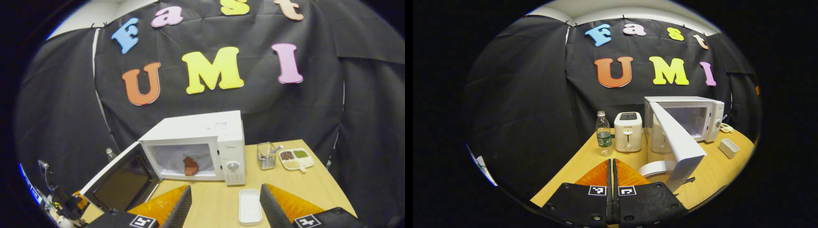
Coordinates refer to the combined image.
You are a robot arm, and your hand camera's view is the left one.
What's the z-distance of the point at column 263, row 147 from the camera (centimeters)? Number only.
60.2
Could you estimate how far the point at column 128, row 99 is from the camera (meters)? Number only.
0.966
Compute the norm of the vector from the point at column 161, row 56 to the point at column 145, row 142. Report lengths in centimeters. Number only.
63.8
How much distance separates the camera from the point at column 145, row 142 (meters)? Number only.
0.537
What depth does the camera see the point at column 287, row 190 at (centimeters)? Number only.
39.0
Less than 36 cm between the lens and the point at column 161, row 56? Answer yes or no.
no
